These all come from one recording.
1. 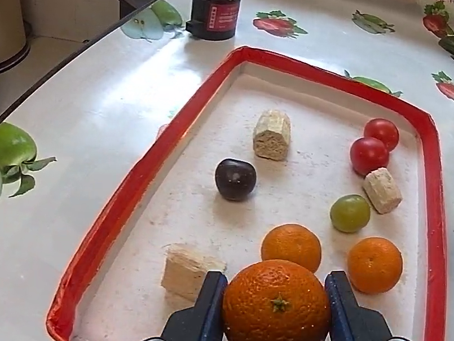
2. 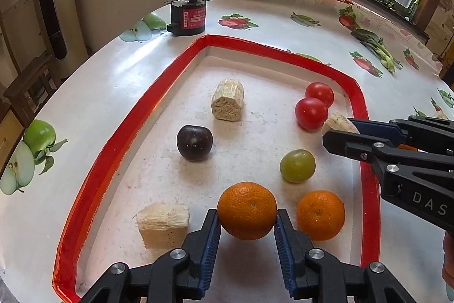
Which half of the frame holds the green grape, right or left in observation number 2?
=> right
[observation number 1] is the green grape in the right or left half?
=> right
